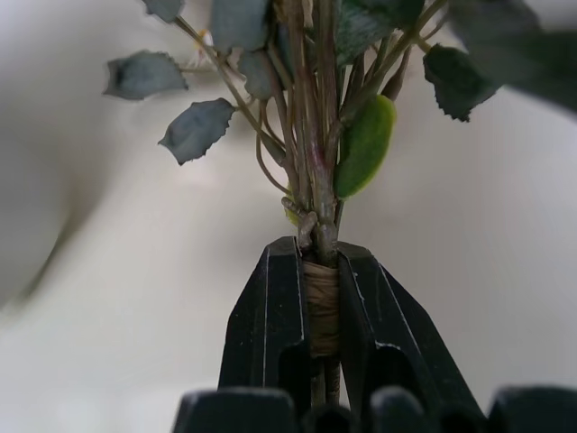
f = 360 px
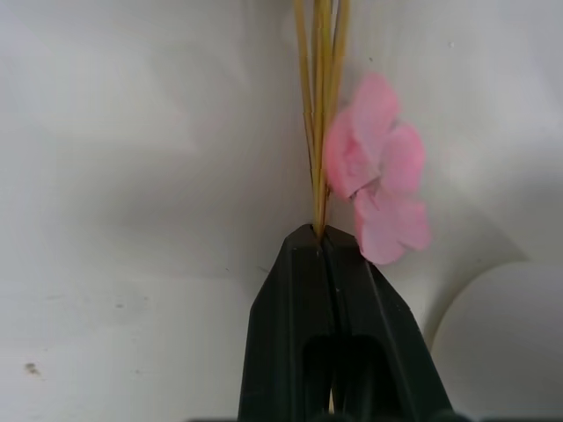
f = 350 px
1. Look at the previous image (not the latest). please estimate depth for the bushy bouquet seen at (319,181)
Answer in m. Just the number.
0.089
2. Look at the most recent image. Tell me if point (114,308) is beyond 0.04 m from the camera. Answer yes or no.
yes
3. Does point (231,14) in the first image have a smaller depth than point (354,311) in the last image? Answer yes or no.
no
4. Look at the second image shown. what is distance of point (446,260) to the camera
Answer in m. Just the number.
0.116
